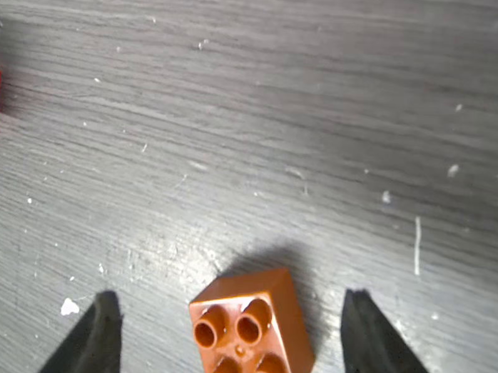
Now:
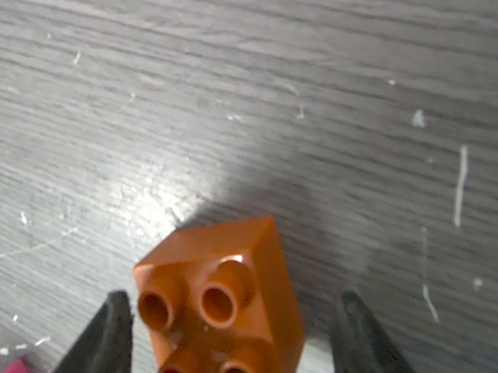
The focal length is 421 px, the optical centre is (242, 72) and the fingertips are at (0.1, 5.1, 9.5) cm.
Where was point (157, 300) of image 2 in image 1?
[206, 328]
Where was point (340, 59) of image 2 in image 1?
[330, 154]
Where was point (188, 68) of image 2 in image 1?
[224, 157]
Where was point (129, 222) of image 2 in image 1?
[182, 272]
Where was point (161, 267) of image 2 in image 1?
[208, 304]
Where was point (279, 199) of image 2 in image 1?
[291, 254]
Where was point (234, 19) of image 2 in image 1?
[257, 123]
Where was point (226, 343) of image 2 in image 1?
[254, 359]
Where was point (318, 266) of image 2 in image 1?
[320, 305]
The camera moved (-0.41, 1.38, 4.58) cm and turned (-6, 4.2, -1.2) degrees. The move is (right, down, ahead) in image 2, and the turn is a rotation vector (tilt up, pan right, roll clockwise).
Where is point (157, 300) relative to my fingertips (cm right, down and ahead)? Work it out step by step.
In image 1: (206, 328)
Lens distortion: small, but non-square pixels can throw off triangulation
Depth by eye ≈ 9.7 cm
Right of the camera ≈ -2.0 cm
Down from the camera ≈ 4.9 cm
Offset = (right, down, depth) - fingertips = (-2.0, 4.9, 9.7) - (0.1, 5.1, 9.5) = (-2.1, -0.2, 0.2) cm
Between the fingers? maybe
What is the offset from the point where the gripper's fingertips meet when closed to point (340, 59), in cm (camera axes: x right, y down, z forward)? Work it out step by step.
In image 1: (330, 154)
Lens distortion: small, but non-square pixels can throw off triangulation
Depth by eye ≈ 9.7 cm
Right of the camera = (x - centre x) · depth / focal length = (340 - 242) · 9.7 / 421 = 2.3 cm
Down from the camera = (y - centre y) · depth / focal length = (59 - 72) · 9.7 / 421 = -0.3 cm
Offset = (right, down, depth) - fingertips = (2.3, -0.3, 9.7) - (0.1, 5.1, 9.5) = (2.2, -5.4, 0.2) cm
Between the fingers? no
